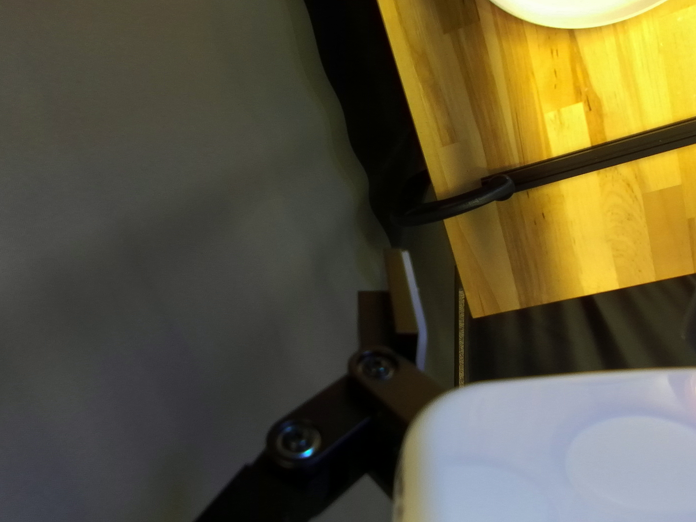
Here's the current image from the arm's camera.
(1) How far away does the point at (105, 158) sit from the point where this was shot, in centimetres? No need to be exact.
Solution: Roughly 27 centimetres.
(2) Based on this photo, what's the distance between the point at (105, 158) and the point at (350, 293), in centimetres? No need to be exact.
Solution: ~24 centimetres
(3) In terms of distance from the camera, by what margin does the point at (350, 293) exceed the point at (12, 222), in centimetres? No need to be exact.
Solution: The point at (350, 293) is 22 centimetres farther back.
(4) Which one's further back, the point at (659, 458) or the point at (239, 143)?
Solution: The point at (239, 143).
(5) Estimate the distance from the camera to the point at (361, 165). (Unit: centimetres) No need to be exact.
Solution: 50 centimetres or so.
(6) Camera distance of the point at (680, 292), in centimetres? No need to be exact.
Solution: Approximately 50 centimetres.
